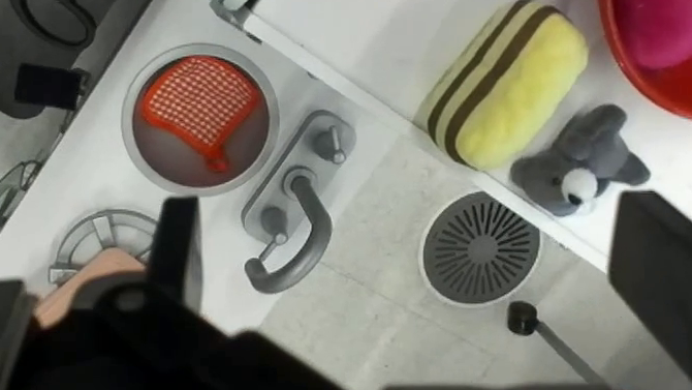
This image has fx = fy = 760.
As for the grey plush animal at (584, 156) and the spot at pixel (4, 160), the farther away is the spot at pixel (4, 160).
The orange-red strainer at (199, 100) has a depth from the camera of 31.2 inches.
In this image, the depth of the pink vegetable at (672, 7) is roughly 14.9 inches.
